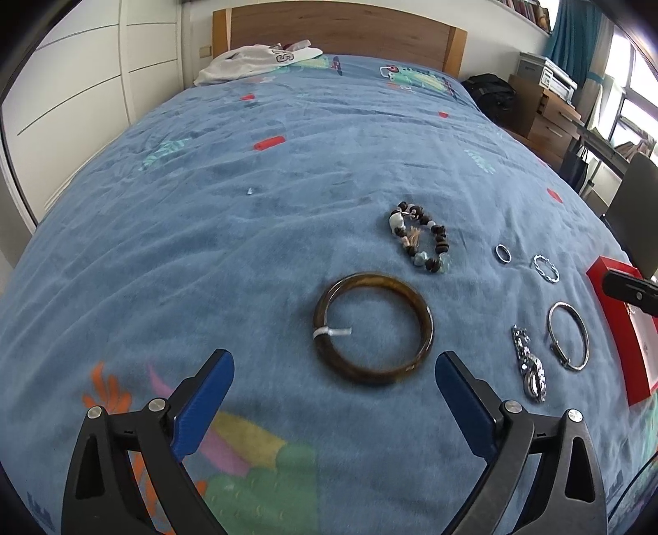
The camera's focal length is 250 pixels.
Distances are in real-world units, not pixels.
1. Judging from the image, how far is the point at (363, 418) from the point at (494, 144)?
655 mm or so.
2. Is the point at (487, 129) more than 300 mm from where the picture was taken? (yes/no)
Yes.
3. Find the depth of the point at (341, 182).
243 mm from the camera.
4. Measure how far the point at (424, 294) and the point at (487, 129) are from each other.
Estimated: 744 mm.
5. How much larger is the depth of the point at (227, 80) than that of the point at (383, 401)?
636 mm, approximately.
